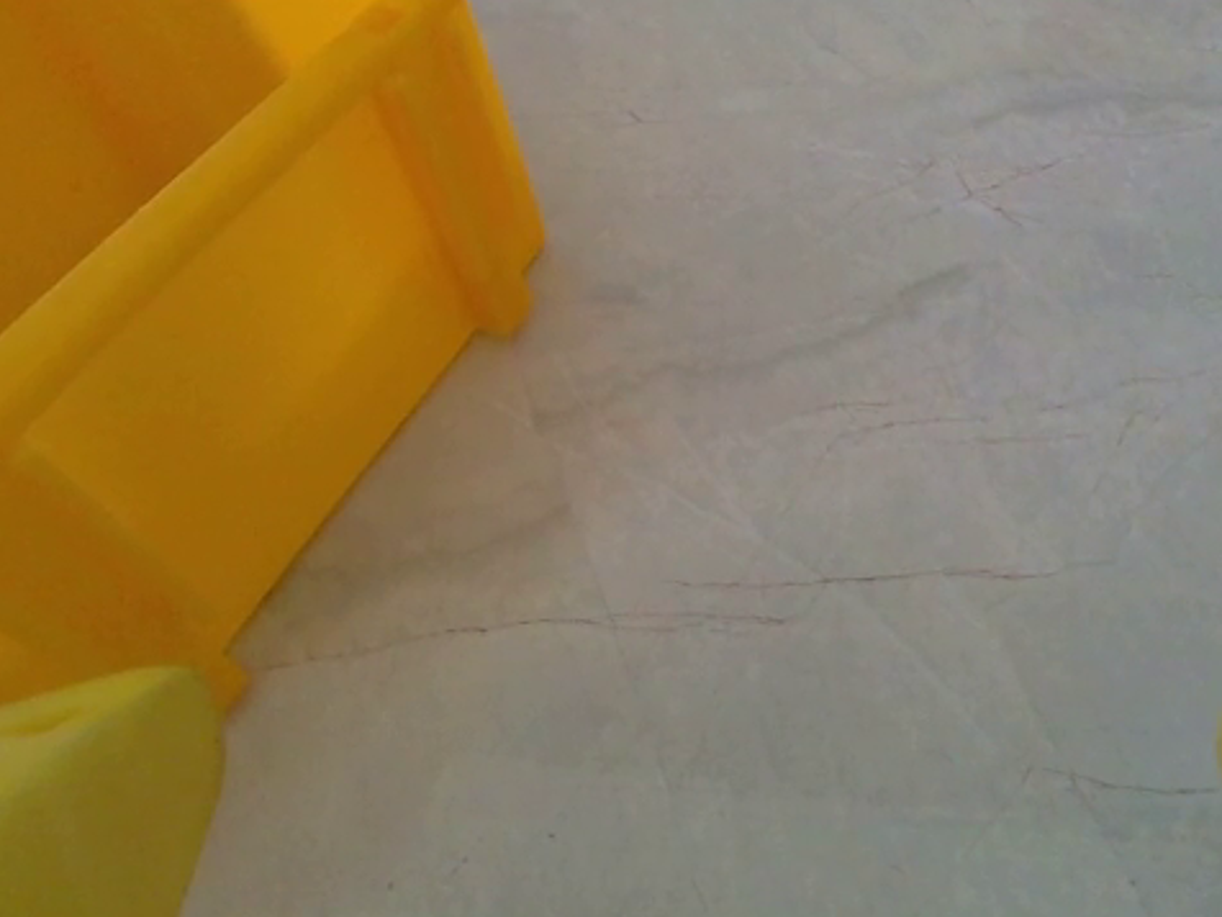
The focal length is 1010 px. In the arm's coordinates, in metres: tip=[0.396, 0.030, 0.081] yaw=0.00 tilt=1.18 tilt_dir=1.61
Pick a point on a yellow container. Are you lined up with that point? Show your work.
Yellow container: at (152, 306)
Going straight down, the gripper lands at: (764, 892)
Error right in the image ≈ -0.076 m
Error up in the image ≈ 0.057 m
Image right, in the arm's axes = (cos(yaw), sin(yaw)) = (cos(0.00), sin(0.00)) = (1.000, 0.000)
Image up, in the arm's axes = (-sin(yaw), cos(yaw)) = (0.000, 1.000)
Move = error right · image right + error up · image up = -0.076 · (1.000, 0.000) + 0.057 · (0.000, 1.000) = (-0.076, 0.057) m
Target = tip + move = (0.396, 0.030) + (-0.076, 0.057) = (0.320, 0.087) m
Length of the move = √((-0.076)² + 0.057²) = 0.095 m
Lined up (within 0.02 m)? 0.095 ≥ 0.02, so no
